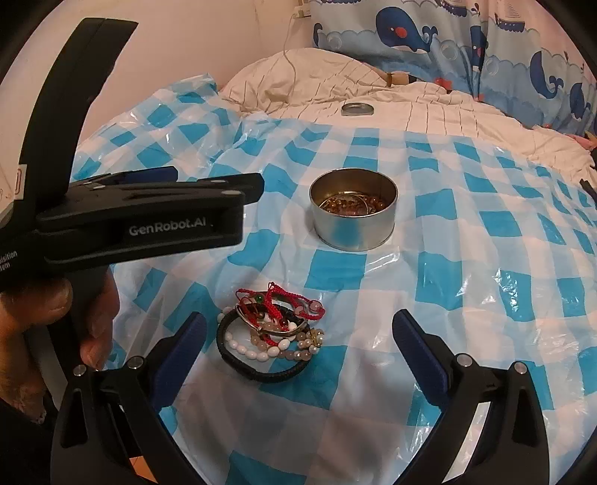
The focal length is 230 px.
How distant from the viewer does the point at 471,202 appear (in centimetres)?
25.0

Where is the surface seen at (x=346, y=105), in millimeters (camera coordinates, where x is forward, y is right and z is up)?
(602, 144, 452)

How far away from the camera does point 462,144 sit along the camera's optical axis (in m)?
0.35

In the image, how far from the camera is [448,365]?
0.204 feet

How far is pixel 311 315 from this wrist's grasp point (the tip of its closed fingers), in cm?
5.0

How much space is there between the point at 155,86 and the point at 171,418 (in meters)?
0.93

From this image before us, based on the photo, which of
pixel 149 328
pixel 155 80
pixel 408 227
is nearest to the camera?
pixel 149 328

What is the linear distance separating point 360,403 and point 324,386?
0.095 ft

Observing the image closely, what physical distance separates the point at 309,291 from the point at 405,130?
44.5 cm

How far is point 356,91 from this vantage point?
68.0cm

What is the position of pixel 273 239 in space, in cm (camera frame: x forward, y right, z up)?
(25.3, -2.9, 1.2)

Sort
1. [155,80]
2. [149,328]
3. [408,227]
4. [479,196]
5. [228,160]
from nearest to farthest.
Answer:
[149,328], [408,227], [479,196], [228,160], [155,80]

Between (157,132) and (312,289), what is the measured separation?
0.43 meters

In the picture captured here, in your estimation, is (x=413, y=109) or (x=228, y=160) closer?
(x=228, y=160)

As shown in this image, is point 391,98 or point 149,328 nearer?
point 149,328

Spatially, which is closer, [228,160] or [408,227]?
[408,227]

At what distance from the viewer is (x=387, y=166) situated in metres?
0.33

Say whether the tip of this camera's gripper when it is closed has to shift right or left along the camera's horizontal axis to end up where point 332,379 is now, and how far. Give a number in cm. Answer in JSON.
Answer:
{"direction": "right", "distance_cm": 2.2}

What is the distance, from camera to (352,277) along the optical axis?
0.21 m

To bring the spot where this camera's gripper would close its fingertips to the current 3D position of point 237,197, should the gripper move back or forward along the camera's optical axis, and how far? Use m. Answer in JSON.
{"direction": "back", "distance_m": 0.053}

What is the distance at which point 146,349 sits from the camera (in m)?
0.17

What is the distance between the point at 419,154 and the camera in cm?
34.3

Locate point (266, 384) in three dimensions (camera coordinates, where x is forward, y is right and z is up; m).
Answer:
(0.146, -0.025, -0.098)

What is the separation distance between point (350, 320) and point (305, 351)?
49mm

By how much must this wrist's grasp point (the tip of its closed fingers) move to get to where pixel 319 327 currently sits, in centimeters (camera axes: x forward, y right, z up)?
(5.5, 1.5, -2.8)

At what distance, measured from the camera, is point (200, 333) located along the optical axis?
97mm

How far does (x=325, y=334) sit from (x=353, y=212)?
150 millimetres
